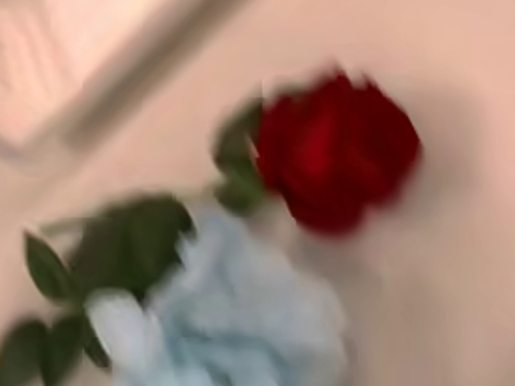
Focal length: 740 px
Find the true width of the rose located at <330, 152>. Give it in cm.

The span of the rose located at <330, 152> from edge to edge is 7.6 centimetres.

